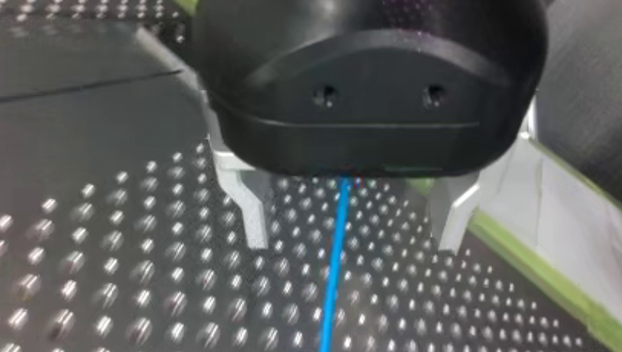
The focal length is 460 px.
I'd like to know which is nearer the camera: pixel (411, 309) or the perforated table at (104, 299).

the perforated table at (104, 299)

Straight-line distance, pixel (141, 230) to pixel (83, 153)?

52 mm

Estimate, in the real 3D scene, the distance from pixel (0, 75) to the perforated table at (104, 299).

141 mm

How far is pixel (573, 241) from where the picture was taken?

521 mm

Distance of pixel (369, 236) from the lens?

295 mm

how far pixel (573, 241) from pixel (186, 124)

452 mm

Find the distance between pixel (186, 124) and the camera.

288 mm

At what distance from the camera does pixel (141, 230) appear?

216 mm

